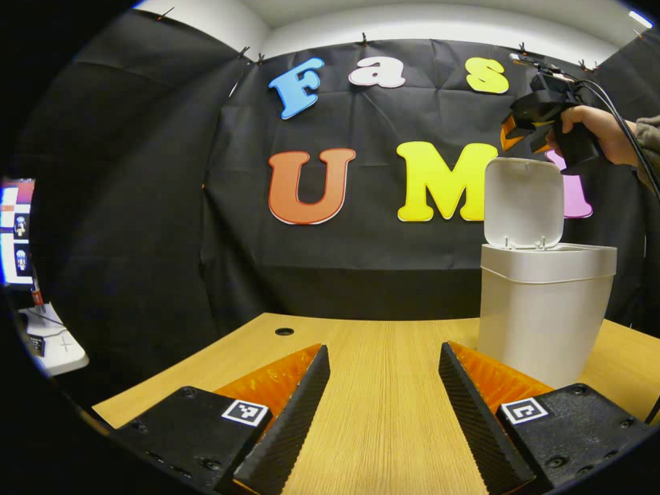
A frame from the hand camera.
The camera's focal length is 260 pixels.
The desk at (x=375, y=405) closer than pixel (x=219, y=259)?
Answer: Yes.
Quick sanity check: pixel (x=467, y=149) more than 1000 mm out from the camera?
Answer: No.
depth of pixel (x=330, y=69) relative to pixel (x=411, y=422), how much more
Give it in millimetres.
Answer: 487
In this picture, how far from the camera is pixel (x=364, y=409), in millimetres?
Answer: 295
